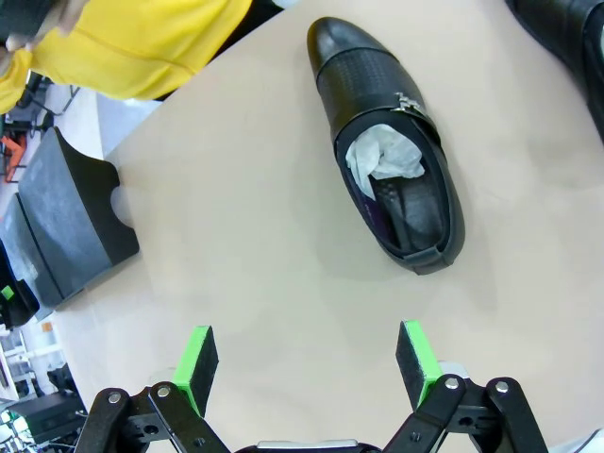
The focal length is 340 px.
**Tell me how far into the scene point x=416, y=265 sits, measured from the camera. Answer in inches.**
It's 9.4 inches away.

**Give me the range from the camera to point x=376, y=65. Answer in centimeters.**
It's about 27.3 centimeters away.

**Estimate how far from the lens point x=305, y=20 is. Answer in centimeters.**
Maybe 35.3 centimeters.

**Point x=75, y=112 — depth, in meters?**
It's about 2.195 meters away.

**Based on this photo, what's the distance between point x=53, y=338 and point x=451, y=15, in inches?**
The distance is about 128.6 inches.

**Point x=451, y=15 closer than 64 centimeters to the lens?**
Yes.

